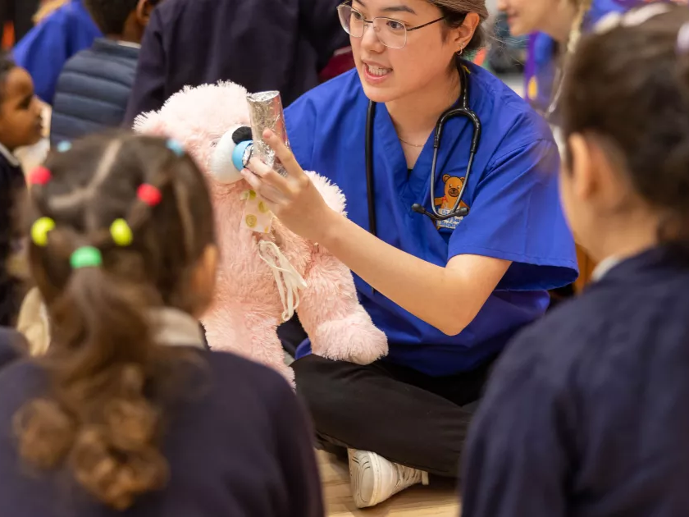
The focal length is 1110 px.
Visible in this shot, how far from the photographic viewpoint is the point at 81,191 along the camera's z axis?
0.93 metres

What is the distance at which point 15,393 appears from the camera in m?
0.95

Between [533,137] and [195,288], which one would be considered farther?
[533,137]

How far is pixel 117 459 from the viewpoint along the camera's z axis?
88 centimetres

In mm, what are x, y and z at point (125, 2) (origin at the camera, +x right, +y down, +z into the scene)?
(-581, -682, 2951)

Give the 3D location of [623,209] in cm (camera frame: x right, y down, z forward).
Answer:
(23, -4, 91)

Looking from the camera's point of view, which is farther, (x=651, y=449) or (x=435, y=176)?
(x=435, y=176)

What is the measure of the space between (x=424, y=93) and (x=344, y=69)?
841 millimetres

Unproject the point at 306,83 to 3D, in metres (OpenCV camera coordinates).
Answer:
(-0.09, -0.40, 2.55)

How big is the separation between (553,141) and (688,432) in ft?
3.37

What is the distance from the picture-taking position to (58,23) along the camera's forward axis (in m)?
3.37

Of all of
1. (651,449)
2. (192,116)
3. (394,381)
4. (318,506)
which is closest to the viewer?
(651,449)

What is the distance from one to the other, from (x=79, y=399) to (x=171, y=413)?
3.0 inches

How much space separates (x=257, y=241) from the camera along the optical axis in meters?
1.68

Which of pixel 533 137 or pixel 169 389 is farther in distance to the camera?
pixel 533 137

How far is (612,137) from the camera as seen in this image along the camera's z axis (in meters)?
0.87

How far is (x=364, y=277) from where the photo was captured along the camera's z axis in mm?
1664

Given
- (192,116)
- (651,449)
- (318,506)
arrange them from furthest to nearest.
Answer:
1. (192,116)
2. (318,506)
3. (651,449)

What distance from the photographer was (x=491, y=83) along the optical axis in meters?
1.87

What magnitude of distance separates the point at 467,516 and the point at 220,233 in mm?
849

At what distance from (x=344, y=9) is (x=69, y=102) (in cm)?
137

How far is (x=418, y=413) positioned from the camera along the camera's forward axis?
1.92 metres

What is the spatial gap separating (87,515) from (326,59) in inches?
72.2
